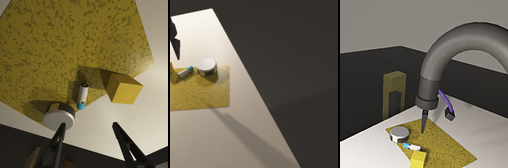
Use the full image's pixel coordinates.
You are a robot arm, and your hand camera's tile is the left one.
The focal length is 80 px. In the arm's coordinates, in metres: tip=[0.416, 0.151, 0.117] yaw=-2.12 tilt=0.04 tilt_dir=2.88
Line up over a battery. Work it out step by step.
Battery: pixel (82, 96)
Spot straight below the gripper: (84, 82)
Error right in the image ≈ -0.005 m
Error up in the image ≈ -0.026 m
Image right, in the arm's axes = (cos(yaw), sin(yaw)) = (cos(-2.12), sin(-2.12)) = (-0.522, -0.853)
Image up, in the arm's axes = (-sin(yaw), cos(yaw)) = (0.853, -0.522)
Move = error right · image right + error up · image up = -0.005 · (-0.522, -0.853) + (-0.026) · (0.853, -0.522) = (-0.020, 0.018) m
Target = tip + move = (0.416, 0.151) + (-0.020, 0.018) = (0.396, 0.169) m
Length of the move = √((-0.020)² + 0.018²) = 0.027 m
Lined up to begin with (within 0.02 m)? 0.027 ≥ 0.02, so no
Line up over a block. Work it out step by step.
Block: pixel (123, 89)
Spot straight below the gripper: (84, 82)
Error right in the image ≈ 0.070 m
Error up in the image ≈ 0.010 m, after correcting for the viewing angle (in raw pixels, the point is below the landing spot)
Image right, in the arm's axes = (cos(yaw), sin(yaw)) = (cos(-2.12), sin(-2.12)) = (-0.522, -0.853)
Image up, in the arm's axes = (-sin(yaw), cos(yaw)) = (0.853, -0.522)
Move = error right · image right + error up · image up = 0.070 · (-0.522, -0.853) + 0.010 · (0.853, -0.522) = (-0.028, -0.065) m
Target = tip + move = (0.416, 0.151) + (-0.028, -0.065) = (0.388, 0.086) m
Length of the move = √((-0.028)² + (-0.065)²) = 0.071 m
Lined up to begin with (within 0.02 m)? 0.071 ≥ 0.02, so no
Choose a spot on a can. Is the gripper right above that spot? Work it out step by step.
Can: pixel (59, 116)
Spot straight below the gripper: (84, 82)
Error right in the image ≈ -0.063 m
Error up in the image ≈ -0.076 m
Image right, in the arm's axes = (cos(yaw), sin(yaw)) = (cos(-2.12), sin(-2.12)) = (-0.522, -0.853)
Image up, in the arm's axes = (-sin(yaw), cos(yaw)) = (0.853, -0.522)
Move = error right · image right + error up · image up = -0.063 · (-0.522, -0.853) + (-0.076) · (0.853, -0.522) = (-0.032, 0.093) m
Target = tip + move = (0.416, 0.151) + (-0.032, 0.093) = (0.384, 0.244) m
Length of the move = √((-0.032)² + 0.093²) = 0.098 m
Lined up (within 0.02 m)? 0.098 ≥ 0.02, so no
